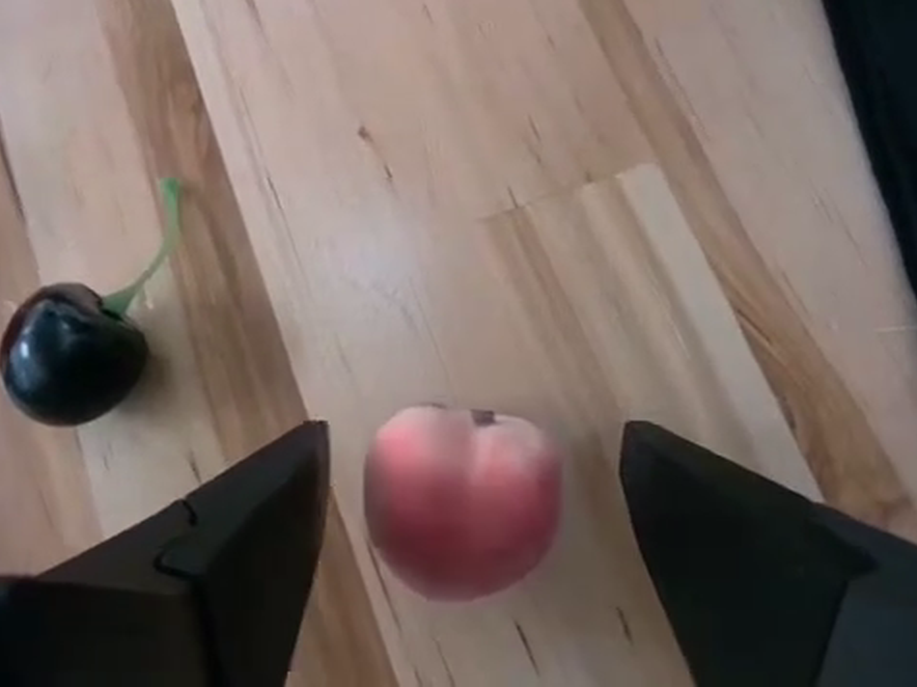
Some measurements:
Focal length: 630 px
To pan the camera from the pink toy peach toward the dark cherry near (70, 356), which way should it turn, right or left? Left
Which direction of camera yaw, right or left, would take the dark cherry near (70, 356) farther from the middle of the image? Right
